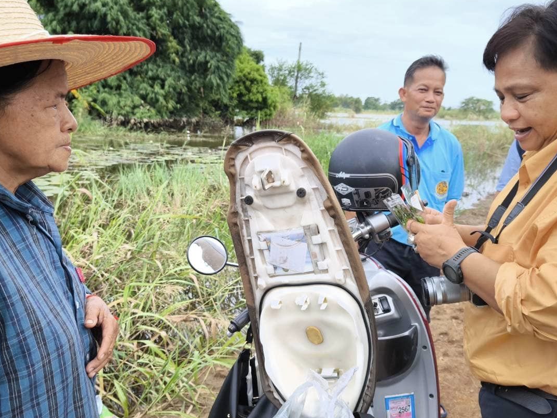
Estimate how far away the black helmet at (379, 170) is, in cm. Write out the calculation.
Edges: (327, 170), (419, 170)
Real size ≈ 30.5 cm
Size in pixels = 419 - 327 = 92 px
Focal length ≈ 530 px
Distance from the camera = focal length * real size / size in pixels = 530 * 30.5 / 92 = 175.7 cm
